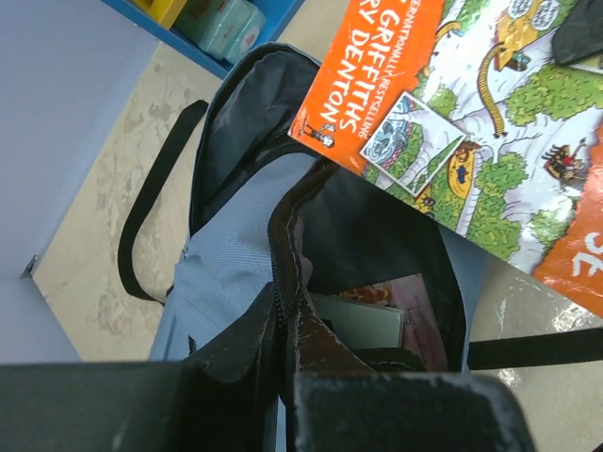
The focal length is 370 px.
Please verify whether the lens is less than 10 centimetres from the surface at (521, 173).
no
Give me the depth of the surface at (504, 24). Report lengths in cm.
It's about 15.4 centimetres away.
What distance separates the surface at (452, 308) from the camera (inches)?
It's 13.3 inches away.
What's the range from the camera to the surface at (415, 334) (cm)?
Depth: 34.3 centimetres.
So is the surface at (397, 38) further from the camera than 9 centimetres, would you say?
yes
